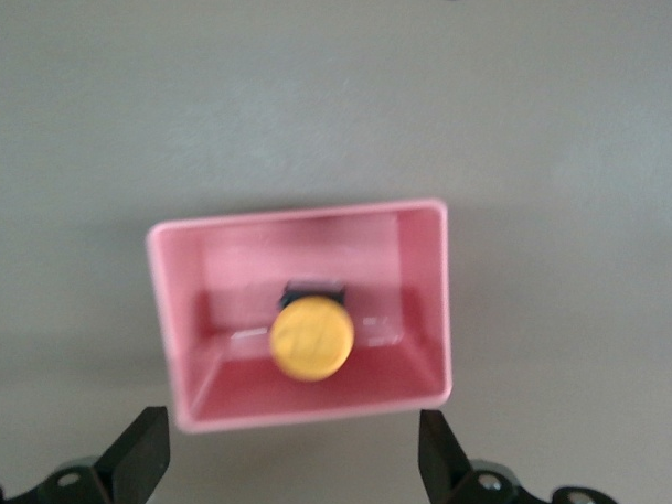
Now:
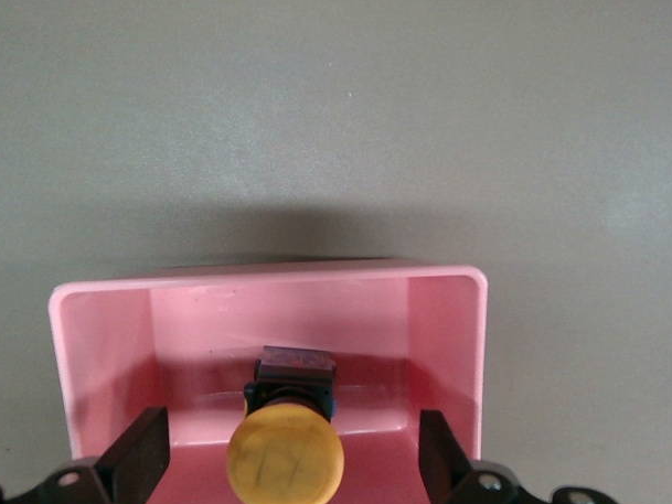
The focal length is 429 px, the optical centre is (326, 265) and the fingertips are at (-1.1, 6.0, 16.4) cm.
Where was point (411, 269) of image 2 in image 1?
[390, 204]
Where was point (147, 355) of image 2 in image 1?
[204, 289]
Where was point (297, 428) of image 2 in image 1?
[320, 311]
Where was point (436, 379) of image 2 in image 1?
[417, 296]
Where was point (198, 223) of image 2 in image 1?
[235, 186]
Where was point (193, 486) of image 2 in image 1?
[244, 382]
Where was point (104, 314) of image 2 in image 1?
[181, 248]
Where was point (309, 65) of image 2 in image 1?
[314, 61]
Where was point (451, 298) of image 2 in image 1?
[422, 229]
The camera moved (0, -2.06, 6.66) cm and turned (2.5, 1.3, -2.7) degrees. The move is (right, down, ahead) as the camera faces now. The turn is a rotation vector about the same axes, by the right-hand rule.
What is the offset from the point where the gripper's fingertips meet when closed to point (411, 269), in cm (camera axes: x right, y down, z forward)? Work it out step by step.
Match in image 1: (390, 204)
Lens distortion: small
Without the rotation = (390, 204) rotated by (-2.5, -1.3, 2.7) degrees = (382, 226)
Parallax in y = 226 - 269 = -43 px
Pixels from centre = 226 - 265 = -39 px
Depth = (focal length * move down - pixels from centre * move ahead) / parallax = (429 * (-2.06) - (-39) * 6.66) / (-43) = (-883.74 - (-259.74)) / (-43) = -624 / (-43) = 14.5 cm
Right of the camera = (x - centre x) * depth / focal length = (411 - 326) * 14.5 / 429 = 2.9 cm
Down from the camera = (y - centre y) * depth / focal length = (269 - 265) * 14.5 / 429 = 0.1 cm
From the fingertips = (right, down, depth) - fingertips = (2.9, 0.1, 14.5) - (-1.1, 6.0, 16.4) = (4.0, -5.9, -1.9) cm
Would the fingertips close on that exact spot? no
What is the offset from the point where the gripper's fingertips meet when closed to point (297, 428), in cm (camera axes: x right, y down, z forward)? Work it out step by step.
Match in image 1: (320, 311)
Lens distortion: small
Without the rotation = (320, 311) rotated by (-2.5, -1.3, 2.7) degrees = (308, 329)
Parallax in y = 329 - 428 = -99 px
Pixels from centre = 329 - 265 = 64 px
Depth = (focal length * move down - pixels from centre * move ahead) / parallax = (429 * (-2.06) - 64 * 6.66) / (-99) = (-883.74 - 426.24) / (-99) = -1309.98 / (-99) = 13.2 cm
Right of the camera = (x - centre x) * depth / focal length = (297 - 326) * 13.2 / 429 = -0.9 cm
Down from the camera = (y - centre y) * depth / focal length = (428 - 265) * 13.2 / 429 = 5.0 cm
From the fingertips = (right, down, depth) - fingertips = (-0.9, 5.0, 13.2) - (-1.1, 6.0, 16.4) = (0.2, -1.0, -3.2) cm
Would the fingertips close on that exact spot? maybe
